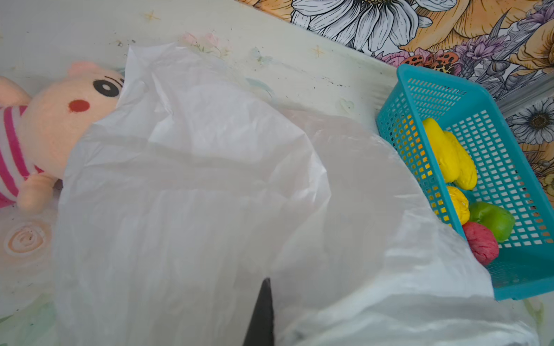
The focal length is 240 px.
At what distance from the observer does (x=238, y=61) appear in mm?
427

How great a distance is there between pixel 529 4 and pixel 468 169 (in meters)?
0.344

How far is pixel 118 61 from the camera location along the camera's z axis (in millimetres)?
344

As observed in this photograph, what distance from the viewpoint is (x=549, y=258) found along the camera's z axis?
394 millimetres

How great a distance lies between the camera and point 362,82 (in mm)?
539

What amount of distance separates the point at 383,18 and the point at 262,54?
296 millimetres

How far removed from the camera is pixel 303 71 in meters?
0.480

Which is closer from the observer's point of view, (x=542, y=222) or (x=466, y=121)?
(x=542, y=222)

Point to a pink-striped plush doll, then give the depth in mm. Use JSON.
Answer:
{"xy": [2, 143], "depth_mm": 207}

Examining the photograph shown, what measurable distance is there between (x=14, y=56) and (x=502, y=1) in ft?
2.768

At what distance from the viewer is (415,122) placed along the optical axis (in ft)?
1.259

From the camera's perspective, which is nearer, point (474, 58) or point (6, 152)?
point (6, 152)

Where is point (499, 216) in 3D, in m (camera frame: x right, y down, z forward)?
(0.400, 0.072, 0.430)

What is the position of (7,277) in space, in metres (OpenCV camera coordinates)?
(-0.250, 0.090, 0.224)

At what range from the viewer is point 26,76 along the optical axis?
0.292 metres

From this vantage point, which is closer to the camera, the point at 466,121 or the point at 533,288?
the point at 533,288

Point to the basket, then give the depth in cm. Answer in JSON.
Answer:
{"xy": [532, 276], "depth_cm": 34.6}

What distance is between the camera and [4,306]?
0.219 metres

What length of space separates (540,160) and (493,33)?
1.183 feet
